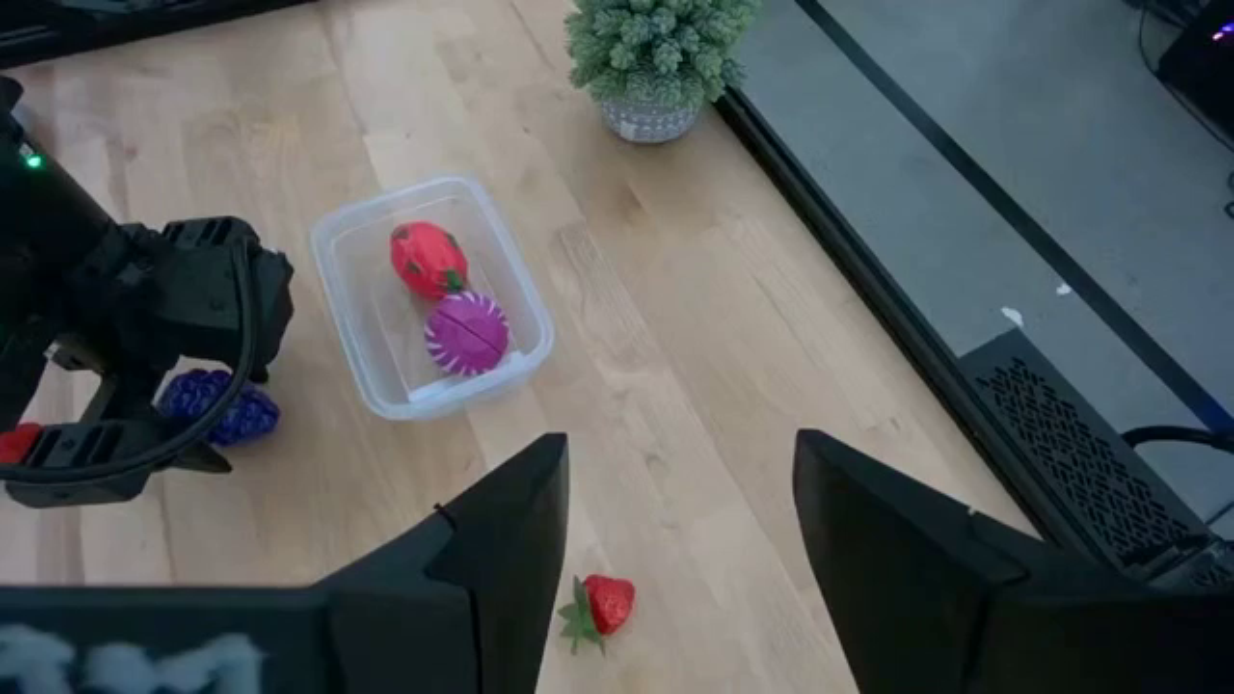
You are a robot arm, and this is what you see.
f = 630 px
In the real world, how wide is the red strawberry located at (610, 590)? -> Maybe 27 mm.
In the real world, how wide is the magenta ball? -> The magenta ball: about 52 mm.
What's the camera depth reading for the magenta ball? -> It's about 394 mm away.
